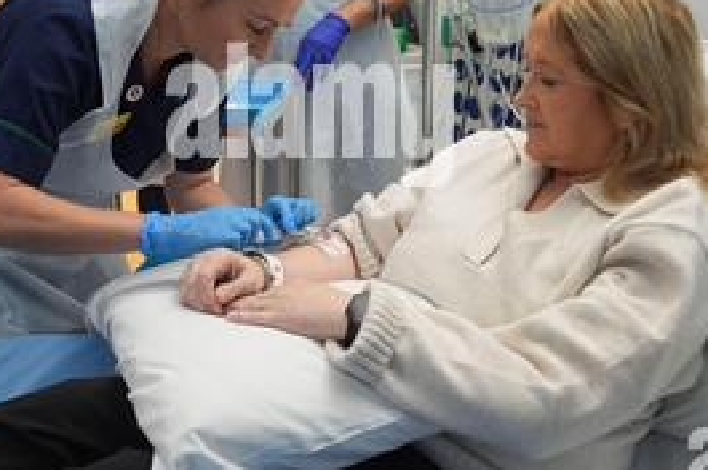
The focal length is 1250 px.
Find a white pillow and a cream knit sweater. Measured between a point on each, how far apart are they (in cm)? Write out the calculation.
White pillow: pixel (233, 393), depth ~ 139.2 cm
Cream knit sweater: pixel (533, 319), depth ~ 141.1 cm
Difference across the image ~ 34.5 cm
Depth difference = 141.1 - 139.2 = 1.9 cm
Distance = sqrt(difference across the image**2 + depth difference**2) = sqrt(34.5**2 + 1.9**2) = 34.6 cm
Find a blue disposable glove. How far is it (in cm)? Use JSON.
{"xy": [204, 230], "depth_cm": 175.8}
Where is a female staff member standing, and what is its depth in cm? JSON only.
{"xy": [97, 121], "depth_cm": 181.3}
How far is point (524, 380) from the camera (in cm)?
135.6
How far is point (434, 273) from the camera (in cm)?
161.7
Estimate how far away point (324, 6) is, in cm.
268.2
